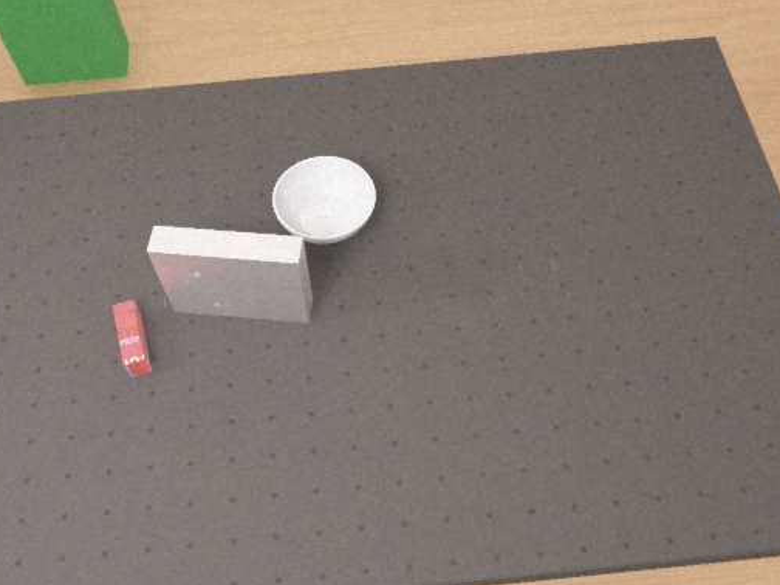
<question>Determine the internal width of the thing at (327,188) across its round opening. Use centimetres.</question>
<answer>9.9</answer>
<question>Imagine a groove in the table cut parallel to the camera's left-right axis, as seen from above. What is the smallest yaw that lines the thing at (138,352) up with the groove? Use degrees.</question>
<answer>72</answer>
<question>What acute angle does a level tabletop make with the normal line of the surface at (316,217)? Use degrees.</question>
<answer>90</answer>
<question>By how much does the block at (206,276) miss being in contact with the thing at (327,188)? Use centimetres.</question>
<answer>4.4</answer>
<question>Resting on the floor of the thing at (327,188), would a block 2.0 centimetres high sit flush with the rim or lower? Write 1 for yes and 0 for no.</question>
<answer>1</answer>
